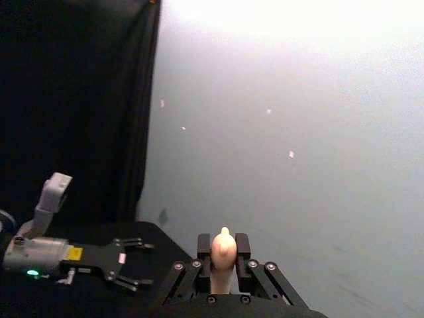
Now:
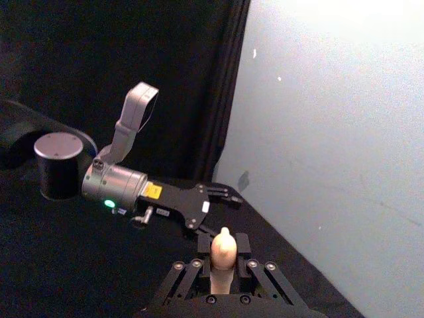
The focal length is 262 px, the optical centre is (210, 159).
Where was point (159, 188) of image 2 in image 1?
[80, 249]
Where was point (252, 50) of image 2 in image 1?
[160, 100]
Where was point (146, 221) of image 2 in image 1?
[69, 282]
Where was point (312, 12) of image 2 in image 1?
[202, 78]
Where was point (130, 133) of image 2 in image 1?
[49, 214]
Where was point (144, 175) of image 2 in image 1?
[64, 241]
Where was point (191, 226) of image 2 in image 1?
[110, 278]
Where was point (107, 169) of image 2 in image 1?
[29, 243]
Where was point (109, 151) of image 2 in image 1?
[30, 229]
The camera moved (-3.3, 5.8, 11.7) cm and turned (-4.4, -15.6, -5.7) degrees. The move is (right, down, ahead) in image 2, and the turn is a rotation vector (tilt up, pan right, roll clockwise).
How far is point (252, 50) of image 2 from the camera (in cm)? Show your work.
Match in image 1: (160, 100)
Lens distortion: small
Corrected for the turn = (160, 100) rotated by (4.4, 15.6, 5.7) degrees = (239, 78)
Shift in y = 78 - 50 = 28 px
Pixels from centre = 78 - 159 = -81 px
Depth = (focal length * move down - pixels from centre * move ahead) / shift = (262 * 5.8 - (-81) * 11.7) / 28 = (1519.6 - (-947.7)) / 28 = 2467.3 / 28 = 88.1 cm
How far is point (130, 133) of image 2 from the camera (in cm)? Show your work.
Match in image 1: (49, 214)
Lens distortion: small
Corrected for the turn = (49, 214) rotated by (4.4, 15.6, 5.7) degrees = (133, 177)
Shift in y = 177 - 133 = 44 px
Pixels from centre = 177 - 159 = 18 px
Depth = (focal length * move down - pixels from centre * move ahead) / shift = (262 * 5.8 - 18 * 11.7) / 44 = (1519.6 - 210.6) / 44 = 1309 / 44 = 29.8 cm
